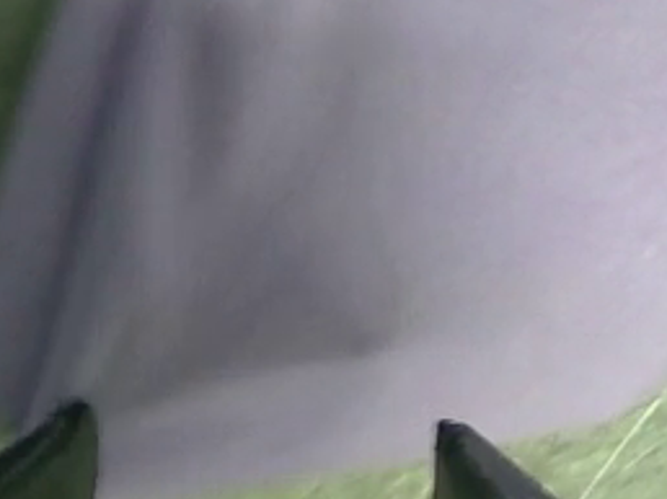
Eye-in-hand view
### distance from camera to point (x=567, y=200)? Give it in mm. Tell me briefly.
By my estimate, point (x=567, y=200) is 179 millimeters from the camera.

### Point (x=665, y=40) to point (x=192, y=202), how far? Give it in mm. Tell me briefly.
Point (x=665, y=40) and point (x=192, y=202) are 85 millimeters apart.

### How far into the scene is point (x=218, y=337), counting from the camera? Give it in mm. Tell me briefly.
The distance between the lens and point (x=218, y=337) is 158 millimeters.

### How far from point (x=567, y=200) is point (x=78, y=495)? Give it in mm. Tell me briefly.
distance from point (x=78, y=495) to point (x=567, y=200) is roughly 96 millimeters

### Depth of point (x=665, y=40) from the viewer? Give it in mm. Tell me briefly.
The z-distance from the camera to point (x=665, y=40) is 172 millimeters.

